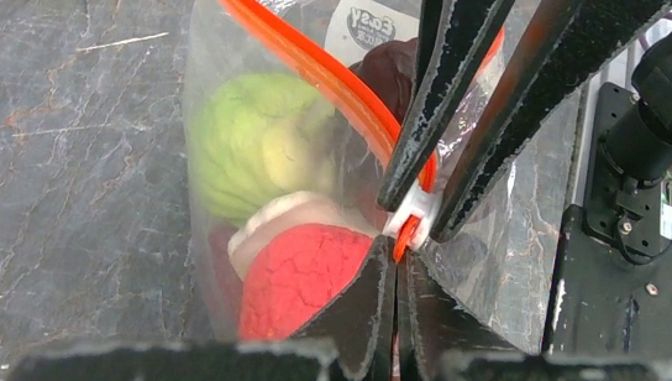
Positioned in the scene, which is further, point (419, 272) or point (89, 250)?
point (89, 250)

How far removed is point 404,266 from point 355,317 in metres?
0.031

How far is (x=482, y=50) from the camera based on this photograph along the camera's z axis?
0.099 meters

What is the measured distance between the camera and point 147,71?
1.443ft

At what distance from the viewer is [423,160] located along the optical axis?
115 millimetres

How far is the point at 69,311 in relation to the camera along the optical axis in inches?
13.14

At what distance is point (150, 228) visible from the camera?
370 mm

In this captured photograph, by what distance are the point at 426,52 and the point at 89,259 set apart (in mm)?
290

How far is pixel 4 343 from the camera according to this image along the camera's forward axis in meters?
0.320

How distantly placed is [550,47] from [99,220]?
0.336 metres

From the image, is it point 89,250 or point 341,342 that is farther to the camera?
point 89,250

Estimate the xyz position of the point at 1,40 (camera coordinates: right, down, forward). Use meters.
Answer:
(-0.249, -0.113, 0.432)

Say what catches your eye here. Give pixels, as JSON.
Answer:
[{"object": "green cabbage", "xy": [243, 136]}]

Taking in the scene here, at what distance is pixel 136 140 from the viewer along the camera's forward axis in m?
0.405

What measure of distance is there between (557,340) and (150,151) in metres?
0.324

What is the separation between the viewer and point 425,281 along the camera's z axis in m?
0.106

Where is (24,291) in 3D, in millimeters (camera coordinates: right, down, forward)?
(-180, 58, 336)

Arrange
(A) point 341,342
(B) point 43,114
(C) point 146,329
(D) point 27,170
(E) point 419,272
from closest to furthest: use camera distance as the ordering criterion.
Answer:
(A) point 341,342
(E) point 419,272
(C) point 146,329
(D) point 27,170
(B) point 43,114
